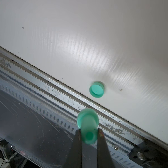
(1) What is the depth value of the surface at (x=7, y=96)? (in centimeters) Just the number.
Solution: 29.0
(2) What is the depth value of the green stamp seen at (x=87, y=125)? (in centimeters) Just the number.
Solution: 10.4
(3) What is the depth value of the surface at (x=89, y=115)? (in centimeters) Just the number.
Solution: 12.0
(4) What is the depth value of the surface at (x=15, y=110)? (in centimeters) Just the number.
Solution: 31.3
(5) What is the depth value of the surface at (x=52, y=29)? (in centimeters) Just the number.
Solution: 14.9
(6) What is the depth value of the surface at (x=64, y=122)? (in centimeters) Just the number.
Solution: 24.5
